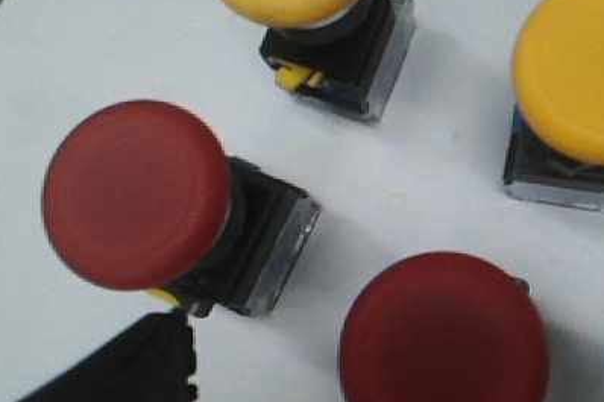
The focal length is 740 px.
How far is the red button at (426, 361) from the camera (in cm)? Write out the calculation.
Physical size ≈ 3.7 cm
Edges: (340, 361), (547, 361)
Apparent size = 547 - 340 = 207 px
Distance from the camera = focal length × physical size / apparent size = 740 × 3.7 / 207 = 13.2 cm
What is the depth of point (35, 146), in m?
0.235
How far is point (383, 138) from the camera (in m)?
0.222
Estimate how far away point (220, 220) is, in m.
0.148
